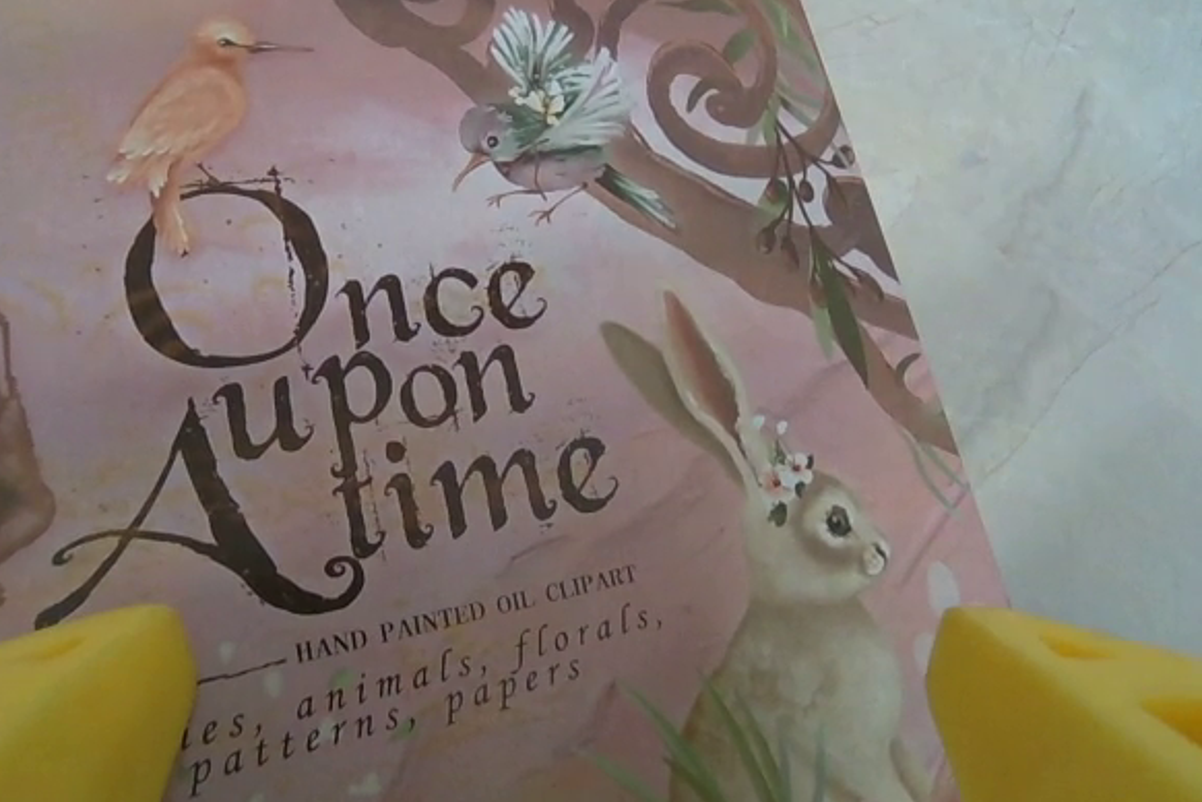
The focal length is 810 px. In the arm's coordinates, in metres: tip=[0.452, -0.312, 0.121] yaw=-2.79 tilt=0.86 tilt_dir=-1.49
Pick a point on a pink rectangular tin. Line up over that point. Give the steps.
Pink rectangular tin: at (422, 158)
Spot straight below the gripper: (529, 653)
Error right in the image ≈ -0.018 m
Error up in the image ≈ 0.068 m
Image right, in the arm's axes = (cos(yaw), sin(yaw)) = (cos(-2.79), sin(-2.79)) = (-0.939, -0.344)
Image up, in the arm's axes = (-sin(yaw), cos(yaw)) = (0.344, -0.939)
Move = error right · image right + error up · image up = -0.018 · (-0.939, -0.344) + 0.068 · (0.344, -0.939) = (0.040, -0.058) m
Goal = tip + move = (0.452, -0.312) + (0.040, -0.058) = (0.492, -0.370) m
Length of the move = √(0.040² + (-0.058)²) = 0.070 m
Lined up already (within 0.02 m)? 0.070 ≥ 0.02, so no
